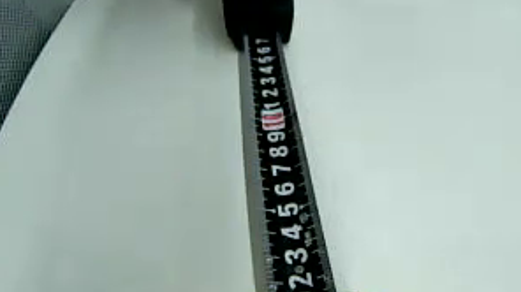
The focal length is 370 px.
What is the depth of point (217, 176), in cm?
16.7
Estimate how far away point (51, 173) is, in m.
0.163
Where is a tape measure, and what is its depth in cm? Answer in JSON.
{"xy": [287, 233], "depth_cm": 13.4}
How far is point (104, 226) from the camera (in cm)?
14.4
